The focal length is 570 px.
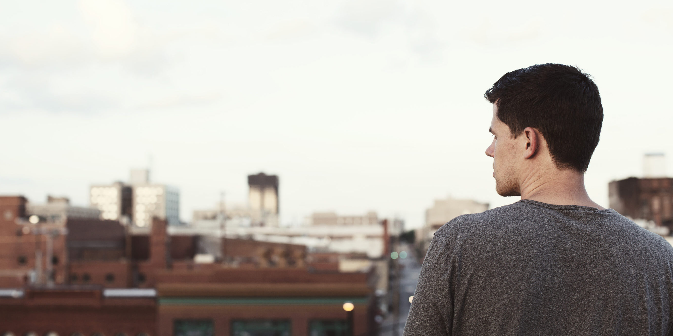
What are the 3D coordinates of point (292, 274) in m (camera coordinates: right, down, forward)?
(-2.17, 5.18, 27.93)

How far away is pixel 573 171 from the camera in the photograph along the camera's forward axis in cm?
204

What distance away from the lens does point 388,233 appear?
69.1 metres

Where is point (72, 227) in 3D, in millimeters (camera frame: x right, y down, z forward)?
(-27359, 6168, 59373)

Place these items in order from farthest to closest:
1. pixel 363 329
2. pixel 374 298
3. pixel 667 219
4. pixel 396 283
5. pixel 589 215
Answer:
pixel 667 219, pixel 396 283, pixel 374 298, pixel 363 329, pixel 589 215

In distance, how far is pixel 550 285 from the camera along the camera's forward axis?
1.88m

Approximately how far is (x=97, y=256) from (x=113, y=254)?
5.68 feet

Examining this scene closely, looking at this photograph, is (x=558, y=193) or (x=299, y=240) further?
(x=299, y=240)

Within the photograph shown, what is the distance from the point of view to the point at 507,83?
2.10 metres

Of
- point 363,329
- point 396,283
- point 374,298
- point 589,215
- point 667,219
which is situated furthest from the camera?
point 667,219

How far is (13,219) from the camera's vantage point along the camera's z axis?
191 ft

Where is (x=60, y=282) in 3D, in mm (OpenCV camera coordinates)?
(-27055, 11261, 56052)

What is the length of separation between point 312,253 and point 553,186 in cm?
5091

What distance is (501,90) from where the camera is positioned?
2116 mm

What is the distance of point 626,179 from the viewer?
203 feet

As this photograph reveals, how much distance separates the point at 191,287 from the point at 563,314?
27.5 metres

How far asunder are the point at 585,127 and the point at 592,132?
0.14 ft

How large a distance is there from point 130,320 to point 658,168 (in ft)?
152

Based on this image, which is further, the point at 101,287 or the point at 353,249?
the point at 353,249

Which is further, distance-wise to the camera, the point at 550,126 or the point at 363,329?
the point at 363,329

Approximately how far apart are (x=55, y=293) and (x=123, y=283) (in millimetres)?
20584

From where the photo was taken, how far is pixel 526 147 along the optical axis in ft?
6.71

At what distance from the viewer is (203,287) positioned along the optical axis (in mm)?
27610
